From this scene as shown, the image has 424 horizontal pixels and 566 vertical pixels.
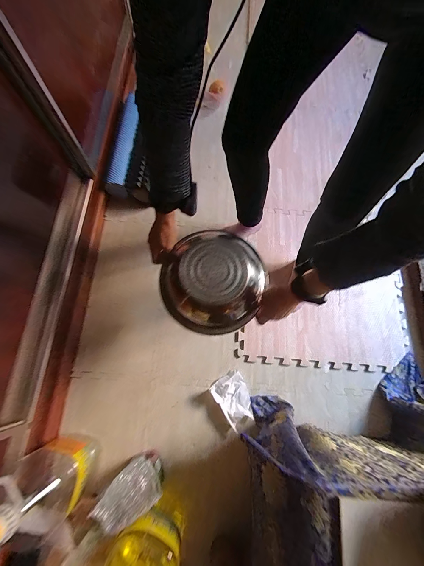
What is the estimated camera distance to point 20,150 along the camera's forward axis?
2.272 feet

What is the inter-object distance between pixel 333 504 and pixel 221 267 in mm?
480

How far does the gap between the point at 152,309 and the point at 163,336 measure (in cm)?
10.2

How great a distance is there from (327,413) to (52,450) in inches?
31.60

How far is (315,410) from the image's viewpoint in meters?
0.78

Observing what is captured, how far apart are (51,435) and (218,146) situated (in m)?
1.12

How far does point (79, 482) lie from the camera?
582 millimetres

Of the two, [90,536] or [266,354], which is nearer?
[90,536]

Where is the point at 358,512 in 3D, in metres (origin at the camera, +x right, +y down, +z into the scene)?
(0.262, 0.411, 0.445)

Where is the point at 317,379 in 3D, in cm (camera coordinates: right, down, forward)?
(34.5, 31.5, 81.0)

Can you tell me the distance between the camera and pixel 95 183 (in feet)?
2.86

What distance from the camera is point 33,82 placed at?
55.3cm

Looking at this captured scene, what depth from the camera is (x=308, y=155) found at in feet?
3.50

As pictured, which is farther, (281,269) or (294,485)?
(281,269)

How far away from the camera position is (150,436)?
0.75 meters

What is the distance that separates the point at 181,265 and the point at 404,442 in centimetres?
87.5

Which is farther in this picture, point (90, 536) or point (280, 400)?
point (280, 400)

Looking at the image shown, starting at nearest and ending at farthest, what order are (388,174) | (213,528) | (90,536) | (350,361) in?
(388,174) → (90,536) → (213,528) → (350,361)

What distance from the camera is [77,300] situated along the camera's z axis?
805mm

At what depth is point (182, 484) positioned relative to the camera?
713 millimetres

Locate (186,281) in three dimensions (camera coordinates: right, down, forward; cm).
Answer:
(-5.1, -0.2, 50.2)

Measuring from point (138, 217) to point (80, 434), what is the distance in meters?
0.73

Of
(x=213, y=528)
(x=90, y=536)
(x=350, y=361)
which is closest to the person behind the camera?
(x=90, y=536)
